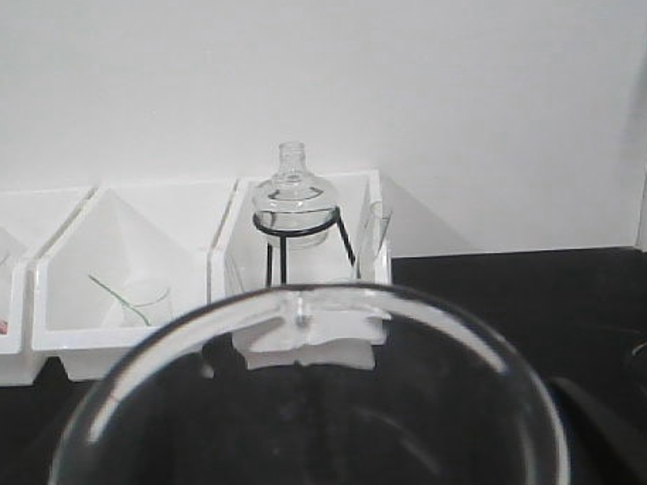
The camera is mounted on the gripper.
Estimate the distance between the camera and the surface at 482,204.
Depth: 80.7 centimeters.
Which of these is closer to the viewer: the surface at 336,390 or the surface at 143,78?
It's the surface at 336,390.
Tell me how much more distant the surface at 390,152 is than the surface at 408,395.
I'd say 67.2 centimeters.
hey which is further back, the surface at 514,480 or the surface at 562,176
The surface at 562,176 is the farther one.
